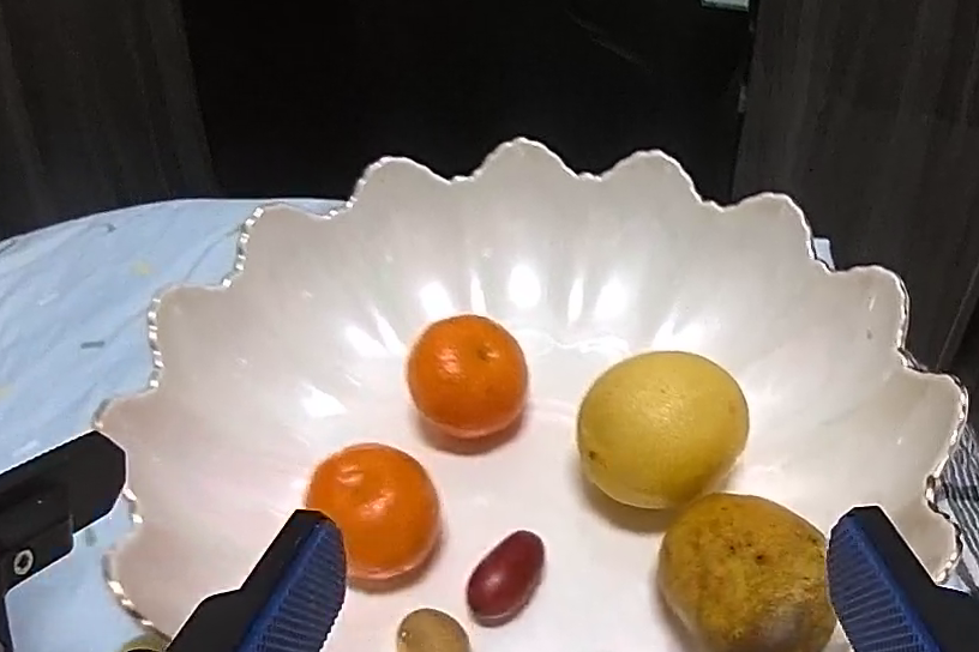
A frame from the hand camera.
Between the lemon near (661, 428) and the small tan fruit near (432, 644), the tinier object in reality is the small tan fruit.
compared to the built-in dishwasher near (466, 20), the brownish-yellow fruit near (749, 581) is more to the right in this shot.
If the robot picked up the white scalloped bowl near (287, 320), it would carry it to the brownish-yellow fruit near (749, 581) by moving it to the right in the frame.
